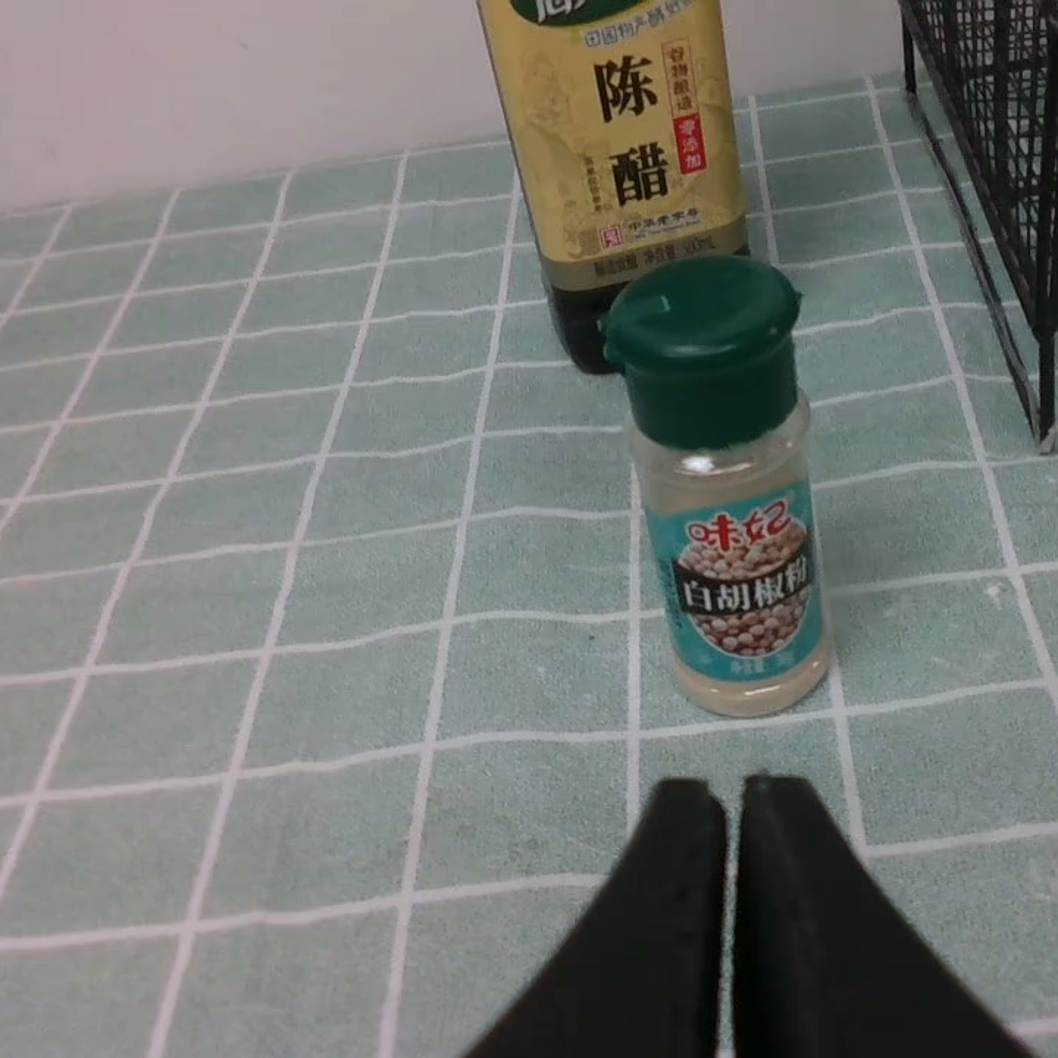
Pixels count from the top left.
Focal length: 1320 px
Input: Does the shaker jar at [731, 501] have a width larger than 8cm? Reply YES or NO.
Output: NO
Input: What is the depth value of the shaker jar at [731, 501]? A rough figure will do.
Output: 27cm
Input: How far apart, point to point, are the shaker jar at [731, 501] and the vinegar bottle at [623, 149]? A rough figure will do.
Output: 15cm
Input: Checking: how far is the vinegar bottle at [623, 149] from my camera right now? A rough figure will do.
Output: 37cm
